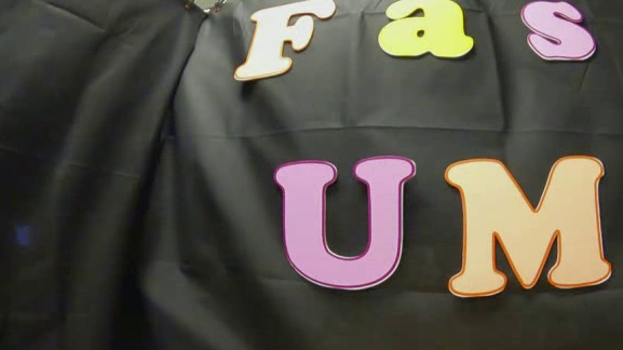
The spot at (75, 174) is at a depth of 61.8 centimetres.
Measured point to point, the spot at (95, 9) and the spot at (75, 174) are 49.3 centimetres apart.
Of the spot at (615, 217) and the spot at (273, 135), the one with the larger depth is the spot at (273, 135).
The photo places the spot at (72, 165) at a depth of 61.6 centimetres.
